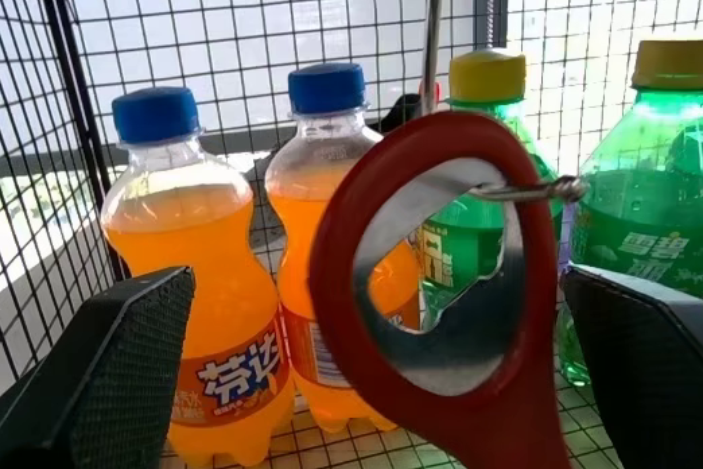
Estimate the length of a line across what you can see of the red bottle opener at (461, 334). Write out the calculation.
Real size: about 3.4 cm
Endpoints: (328, 348), (552, 326)
Size in the image = sqrt((552 - 328)^2 + (348 - 326)^2) = 225 px
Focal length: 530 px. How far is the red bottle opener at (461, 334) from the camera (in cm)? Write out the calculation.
Distance from the camera = focal length * real size / size in the image = 530 * 3.4 / 225 = 8.0 cm
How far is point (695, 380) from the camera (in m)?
0.064
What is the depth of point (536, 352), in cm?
8.1
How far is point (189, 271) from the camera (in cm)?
10.3
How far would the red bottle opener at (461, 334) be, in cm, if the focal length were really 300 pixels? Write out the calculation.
Distance from the camera = focal length * real size / size in the image = 300 * 3.4 / 225 = 4.5 cm
